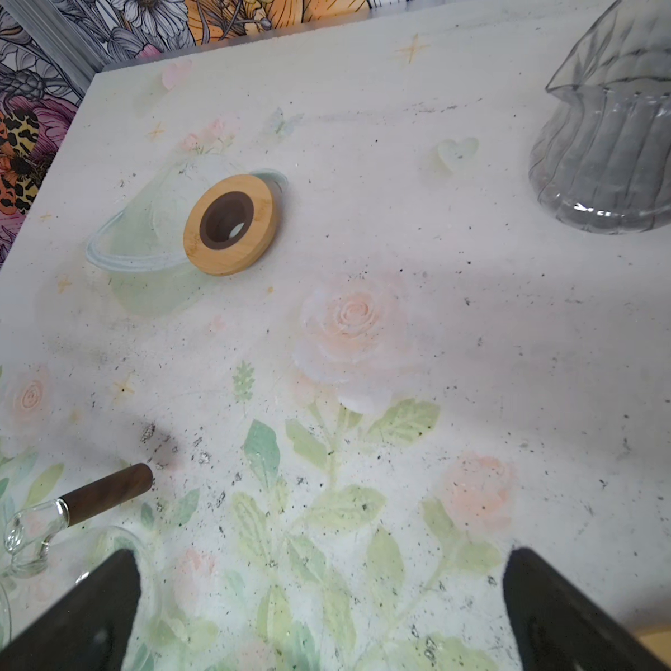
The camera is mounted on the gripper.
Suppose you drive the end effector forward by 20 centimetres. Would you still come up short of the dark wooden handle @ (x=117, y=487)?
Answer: no
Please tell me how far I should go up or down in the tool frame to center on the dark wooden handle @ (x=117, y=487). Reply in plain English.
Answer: The up/down move of the end effector in its own frame that lines it up with the dark wooden handle @ (x=117, y=487) is 12.1 centimetres down.
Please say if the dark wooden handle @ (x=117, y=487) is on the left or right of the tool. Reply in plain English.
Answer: From the hand's current position, the dark wooden handle @ (x=117, y=487) is to the left.
